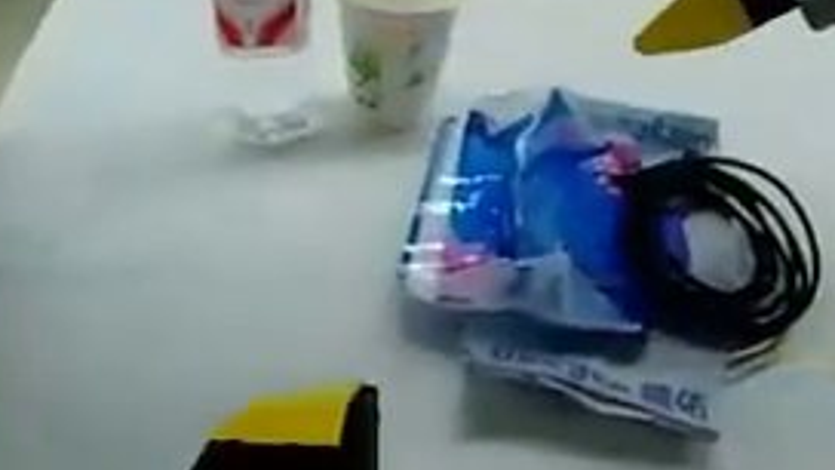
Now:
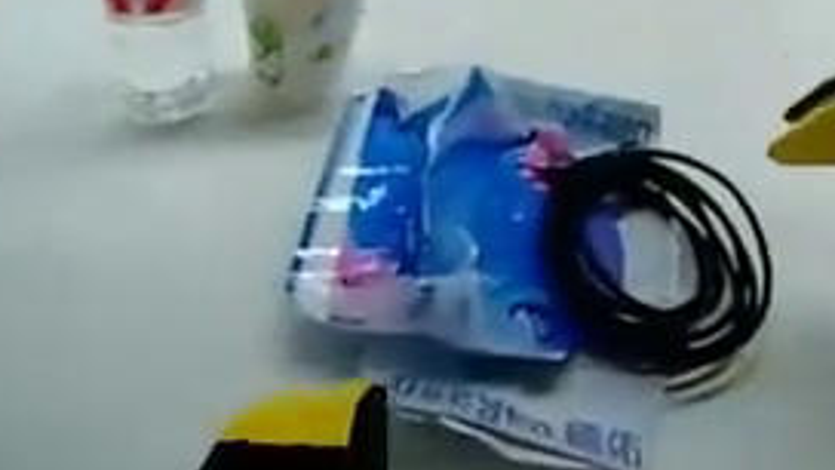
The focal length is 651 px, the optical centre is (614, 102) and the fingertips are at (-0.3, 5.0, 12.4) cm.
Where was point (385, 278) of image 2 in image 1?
[486, 264]
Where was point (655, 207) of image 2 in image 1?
[716, 207]
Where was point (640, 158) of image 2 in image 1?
[701, 165]
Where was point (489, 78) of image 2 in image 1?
[567, 98]
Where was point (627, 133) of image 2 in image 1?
[690, 143]
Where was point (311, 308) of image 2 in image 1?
[421, 292]
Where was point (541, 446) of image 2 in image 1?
[623, 402]
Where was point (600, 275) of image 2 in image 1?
[670, 264]
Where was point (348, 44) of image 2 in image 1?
[437, 72]
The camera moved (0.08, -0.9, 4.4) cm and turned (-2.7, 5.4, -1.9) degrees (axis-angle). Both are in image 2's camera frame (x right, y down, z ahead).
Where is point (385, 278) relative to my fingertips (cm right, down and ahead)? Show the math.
Same point in image 1: (486, 264)
Lens distortion: too large to triangulate
Depth by eye ≈ 21.0 cm
Right of the camera ≈ -7.9 cm
Down from the camera ≈ 6.1 cm
Offset = (right, down, depth) − fingertips = (-7.9, 6.1, 21.0) − (-0.3, 5.0, 12.4) = (-7.6, 1.1, 8.6) cm
If I closed now, would that point be between the fingertips? no
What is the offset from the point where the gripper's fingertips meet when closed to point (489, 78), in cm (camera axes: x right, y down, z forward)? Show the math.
Same point in image 1: (567, 98)
Lens distortion: too large to triangulate
Depth by eye ≈ 30.2 cm
Right of the camera = (x − centre x) × depth / focal length = (489 − 614) × 30.2 / 651 = -5.8 cm
Down from the camera = (y − centre y) × depth / focal length = (78 − 102) × 30.2 / 651 = -1.1 cm
Offset = (right, down, depth) − fingertips = (-5.8, -1.1, 30.2) − (-0.3, 5.0, 12.4) = (-5.5, -6.1, 17.8) cm
If I closed now, would that point be between the fingertips? no
